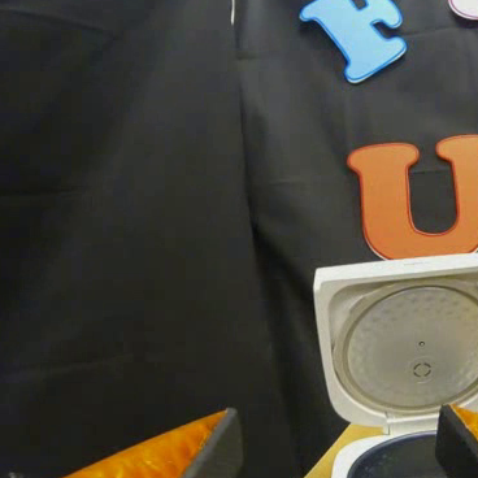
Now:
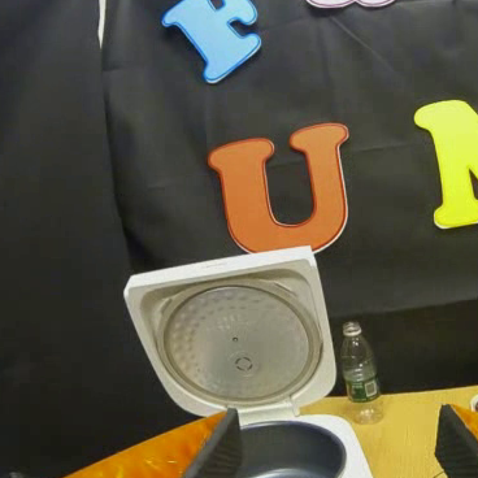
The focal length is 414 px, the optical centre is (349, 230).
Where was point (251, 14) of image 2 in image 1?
[395, 18]
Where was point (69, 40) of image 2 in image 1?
[202, 23]
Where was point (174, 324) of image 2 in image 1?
[362, 323]
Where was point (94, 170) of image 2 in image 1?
[223, 159]
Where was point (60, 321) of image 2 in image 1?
[171, 313]
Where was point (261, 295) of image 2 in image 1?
[460, 298]
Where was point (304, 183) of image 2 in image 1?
[448, 193]
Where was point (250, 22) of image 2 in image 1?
[394, 26]
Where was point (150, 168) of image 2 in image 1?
[283, 163]
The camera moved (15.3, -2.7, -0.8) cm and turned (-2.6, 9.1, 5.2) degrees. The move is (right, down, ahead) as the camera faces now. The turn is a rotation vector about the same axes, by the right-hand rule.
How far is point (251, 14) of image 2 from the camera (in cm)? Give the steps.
In image 1: (395, 18)
Lens distortion: too large to triangulate
Depth ≈ 83.5 cm
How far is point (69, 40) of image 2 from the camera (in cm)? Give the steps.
In image 1: (202, 23)
Lens distortion: too large to triangulate
Depth ≈ 72.4 cm
